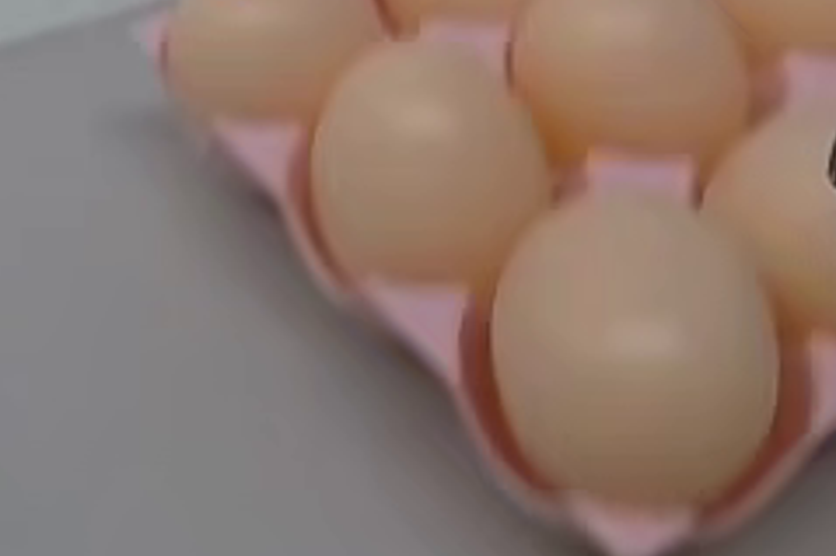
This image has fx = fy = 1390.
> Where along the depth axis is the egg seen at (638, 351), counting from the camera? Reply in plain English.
0.19 m.
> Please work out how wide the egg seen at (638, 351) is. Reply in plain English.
My estimate is 0.04 m.
